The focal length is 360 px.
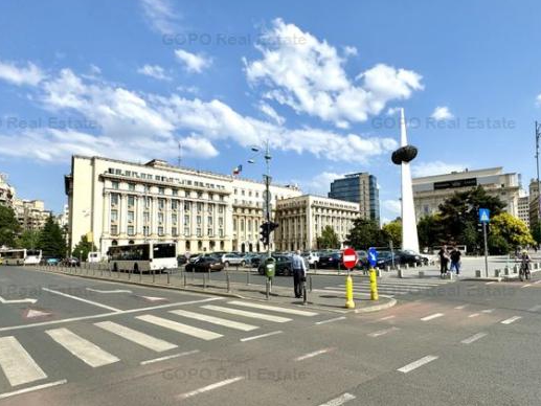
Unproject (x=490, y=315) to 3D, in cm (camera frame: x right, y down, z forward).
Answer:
(636, 327, 945)

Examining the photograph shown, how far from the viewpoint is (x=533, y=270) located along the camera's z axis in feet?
82.1

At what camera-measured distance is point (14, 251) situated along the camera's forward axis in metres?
78.0

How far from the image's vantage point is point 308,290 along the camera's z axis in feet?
57.4

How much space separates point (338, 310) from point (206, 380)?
6675 millimetres

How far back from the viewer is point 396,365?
567 cm

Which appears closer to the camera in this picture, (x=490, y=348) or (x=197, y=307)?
(x=490, y=348)

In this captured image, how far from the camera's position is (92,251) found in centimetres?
7976

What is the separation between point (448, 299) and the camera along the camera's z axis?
12.8m

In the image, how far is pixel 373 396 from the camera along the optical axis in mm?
4527

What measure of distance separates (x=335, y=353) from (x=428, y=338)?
231cm

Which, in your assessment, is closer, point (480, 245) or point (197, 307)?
point (197, 307)

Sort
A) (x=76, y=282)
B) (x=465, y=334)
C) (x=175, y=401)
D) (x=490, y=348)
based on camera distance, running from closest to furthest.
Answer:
(x=175, y=401) → (x=490, y=348) → (x=465, y=334) → (x=76, y=282)

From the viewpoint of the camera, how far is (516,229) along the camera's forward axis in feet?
167

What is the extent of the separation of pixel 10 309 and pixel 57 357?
29.9 ft

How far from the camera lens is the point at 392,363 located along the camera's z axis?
5.79 metres

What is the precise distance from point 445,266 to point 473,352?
706 inches

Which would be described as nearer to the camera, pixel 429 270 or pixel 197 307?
pixel 197 307

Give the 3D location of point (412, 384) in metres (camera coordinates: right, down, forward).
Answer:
(2.08, 2.66, 4.82)

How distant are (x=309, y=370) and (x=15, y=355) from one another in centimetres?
638

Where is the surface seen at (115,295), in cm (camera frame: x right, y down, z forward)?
(-743, 464, 1823)

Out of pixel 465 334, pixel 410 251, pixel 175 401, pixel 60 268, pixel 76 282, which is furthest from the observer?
pixel 60 268

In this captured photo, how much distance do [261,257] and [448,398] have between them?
33765 millimetres
